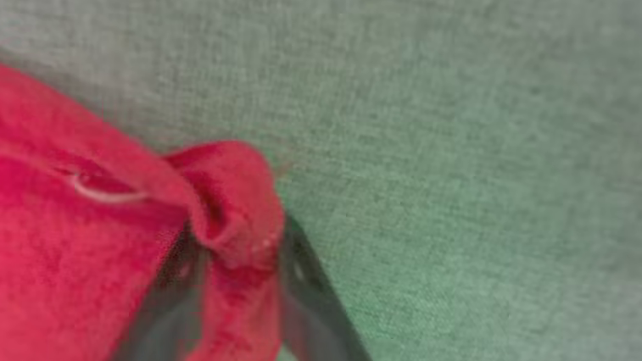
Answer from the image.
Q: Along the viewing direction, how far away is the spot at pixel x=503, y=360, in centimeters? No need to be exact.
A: ~12 cm
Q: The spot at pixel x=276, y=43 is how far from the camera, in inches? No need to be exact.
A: ~3 in
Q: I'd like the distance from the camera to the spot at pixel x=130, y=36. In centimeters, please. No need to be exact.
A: ~8 cm
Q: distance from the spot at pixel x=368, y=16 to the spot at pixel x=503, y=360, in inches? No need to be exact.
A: ~4 in
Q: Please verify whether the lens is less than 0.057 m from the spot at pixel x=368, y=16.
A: No
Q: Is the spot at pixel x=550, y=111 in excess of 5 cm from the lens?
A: Yes
